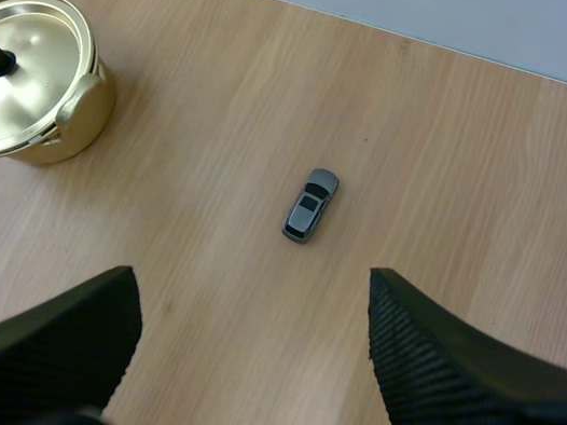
**Depth to the round black knob at (0, 63), please. Give it in m.**
0.355

**How wide should I open the fingers to get around the grey toy car? Give it in m.**
0.024

**From the image, estimate how long the grey toy car really is. Give it in m.**
0.065

**Taking depth into account, what's the distance between the round black knob at (0, 63) and the pot at (26, 42)? Give it in m.**
0.035

